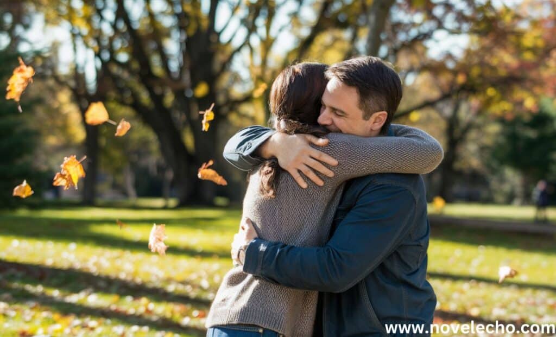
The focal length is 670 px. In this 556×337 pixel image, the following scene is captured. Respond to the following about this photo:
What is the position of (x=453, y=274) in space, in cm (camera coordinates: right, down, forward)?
(291, 176, 1113)

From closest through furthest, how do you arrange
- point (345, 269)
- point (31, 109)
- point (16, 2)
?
point (345, 269)
point (31, 109)
point (16, 2)

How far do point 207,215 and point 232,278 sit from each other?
20.7 m

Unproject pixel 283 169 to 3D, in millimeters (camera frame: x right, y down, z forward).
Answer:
(20, 4, 2391)

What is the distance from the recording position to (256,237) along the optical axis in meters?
2.32

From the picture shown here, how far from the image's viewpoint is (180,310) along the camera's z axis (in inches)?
280

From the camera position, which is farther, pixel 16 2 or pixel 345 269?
pixel 16 2

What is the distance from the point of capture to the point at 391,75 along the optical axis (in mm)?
2346

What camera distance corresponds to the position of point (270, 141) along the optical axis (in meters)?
2.55

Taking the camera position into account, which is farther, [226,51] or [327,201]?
[226,51]

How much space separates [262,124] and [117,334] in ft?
15.8

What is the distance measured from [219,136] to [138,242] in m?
32.3

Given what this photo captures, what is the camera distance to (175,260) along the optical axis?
1098cm

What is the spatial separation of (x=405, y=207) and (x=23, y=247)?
10466 mm

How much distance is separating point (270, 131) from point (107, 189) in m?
62.5

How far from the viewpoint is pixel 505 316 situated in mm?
7938

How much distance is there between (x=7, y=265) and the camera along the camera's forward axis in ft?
30.5

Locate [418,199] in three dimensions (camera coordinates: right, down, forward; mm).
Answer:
(488, 107, 2330)

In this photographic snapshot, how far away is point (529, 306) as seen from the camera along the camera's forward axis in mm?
8609

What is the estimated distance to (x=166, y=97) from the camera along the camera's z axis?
33938 millimetres

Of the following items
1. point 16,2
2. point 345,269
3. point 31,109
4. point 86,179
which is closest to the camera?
point 345,269

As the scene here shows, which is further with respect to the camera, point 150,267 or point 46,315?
point 150,267

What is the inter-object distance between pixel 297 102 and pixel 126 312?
498cm
